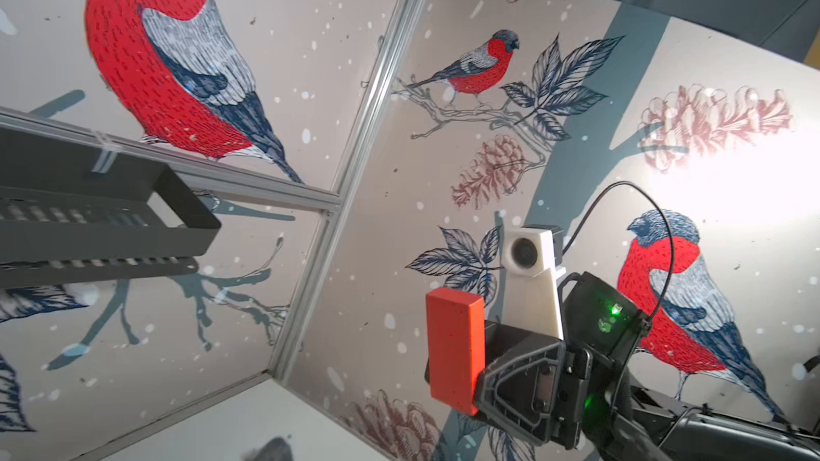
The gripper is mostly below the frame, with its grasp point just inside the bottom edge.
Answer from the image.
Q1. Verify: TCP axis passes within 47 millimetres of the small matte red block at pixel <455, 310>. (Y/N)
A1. Y

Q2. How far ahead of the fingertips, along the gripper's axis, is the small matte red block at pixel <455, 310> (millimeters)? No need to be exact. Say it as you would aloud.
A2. eighty-nine millimetres

